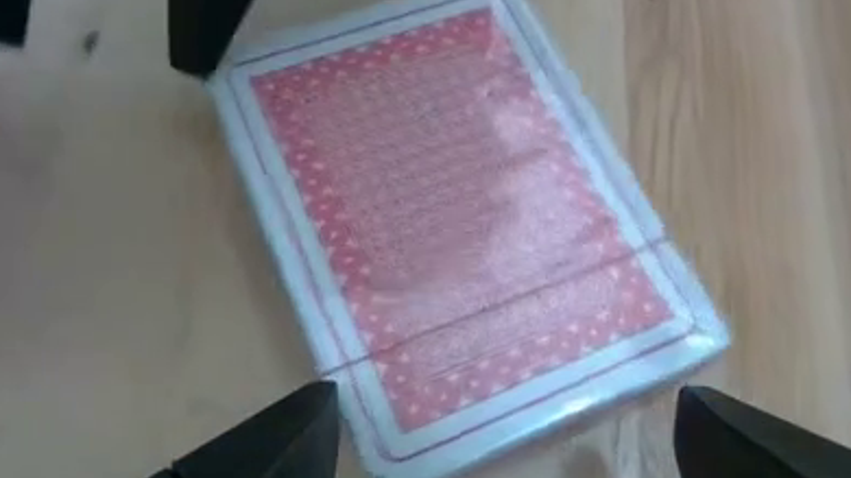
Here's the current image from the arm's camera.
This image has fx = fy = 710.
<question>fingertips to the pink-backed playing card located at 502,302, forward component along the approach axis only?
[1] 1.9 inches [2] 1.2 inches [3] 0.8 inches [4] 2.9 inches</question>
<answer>[3]</answer>
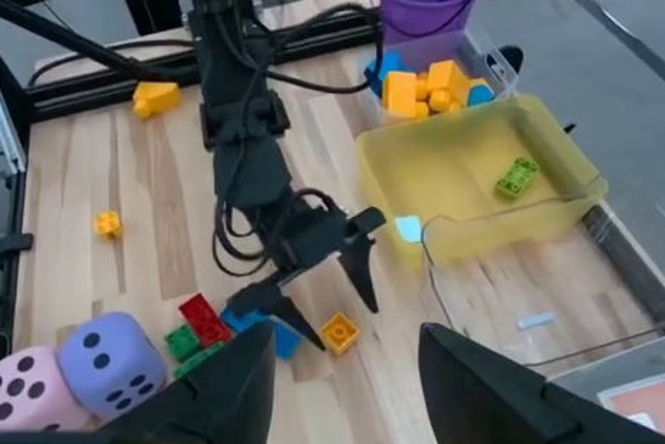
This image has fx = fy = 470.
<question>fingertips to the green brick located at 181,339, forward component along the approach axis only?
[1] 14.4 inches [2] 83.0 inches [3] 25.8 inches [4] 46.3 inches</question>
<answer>[1]</answer>
